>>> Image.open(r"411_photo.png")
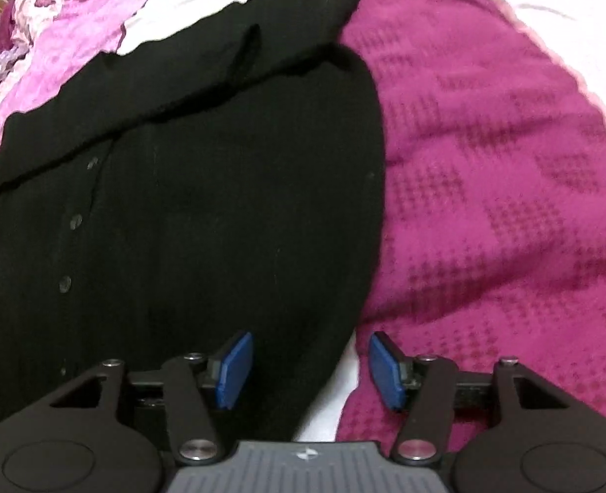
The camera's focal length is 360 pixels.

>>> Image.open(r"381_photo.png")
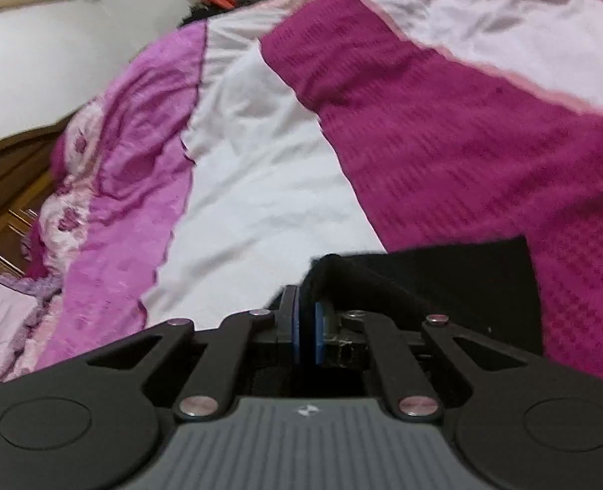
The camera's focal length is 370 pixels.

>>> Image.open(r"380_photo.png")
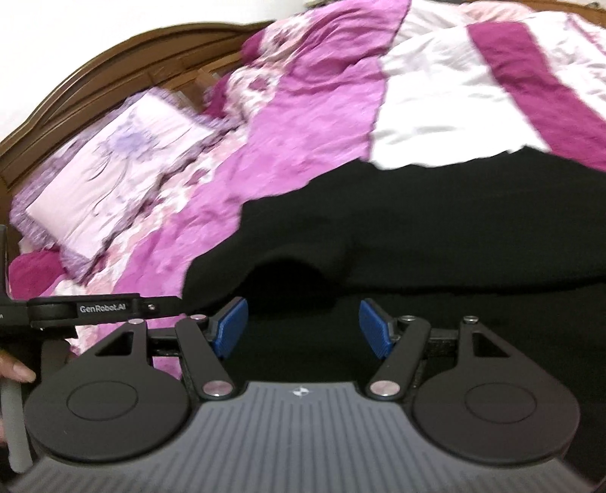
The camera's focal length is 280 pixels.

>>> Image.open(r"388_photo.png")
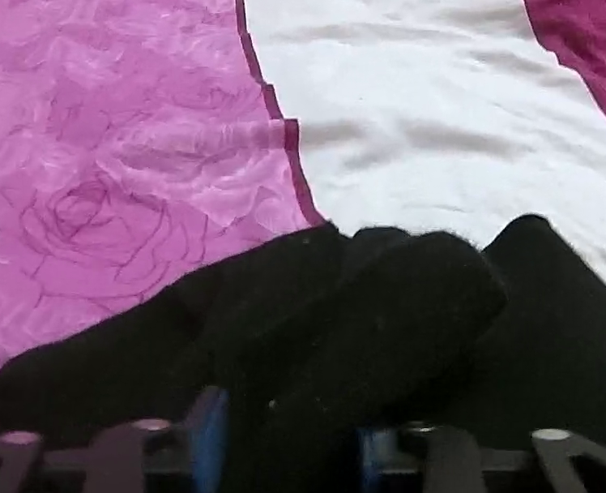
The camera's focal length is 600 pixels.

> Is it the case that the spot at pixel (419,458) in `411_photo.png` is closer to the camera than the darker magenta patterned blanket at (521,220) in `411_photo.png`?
yes
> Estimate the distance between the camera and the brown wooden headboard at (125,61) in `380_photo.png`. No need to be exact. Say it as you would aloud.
eight hundred seventy-six millimetres
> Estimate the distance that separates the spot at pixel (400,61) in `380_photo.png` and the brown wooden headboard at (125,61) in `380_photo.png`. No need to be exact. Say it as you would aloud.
one thousand one hundred six millimetres
